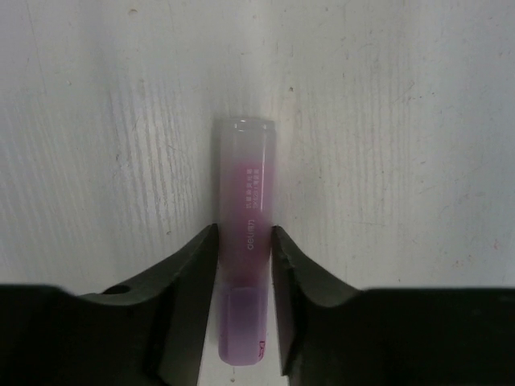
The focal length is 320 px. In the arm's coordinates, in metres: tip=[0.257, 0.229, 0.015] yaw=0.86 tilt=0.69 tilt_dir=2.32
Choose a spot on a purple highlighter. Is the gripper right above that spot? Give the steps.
Purple highlighter: at (247, 138)
Spot straight below the gripper: (244, 232)
Gap right in the image ≈ 0.000 m
Gap up in the image ≈ 0.044 m
Image right, in the arm's axes = (cos(yaw), sin(yaw)) = (cos(0.86), sin(0.86)) = (0.652, 0.758)
Image up, in the arm's axes = (-sin(yaw), cos(yaw)) = (-0.758, 0.652)
Move = gap right * image right + gap up * image up = 0.000 * (0.652, 0.758) + 0.044 * (-0.758, 0.652) = (-0.033, 0.029) m
Goal = tip + move = (0.257, 0.229) + (-0.033, 0.029) = (0.224, 0.258) m
Distance to move = sqrt((-0.033)^2 + 0.029^2) = 0.044 m
Lined up (within 0.02 m)? 0.044 >= 0.02, so no
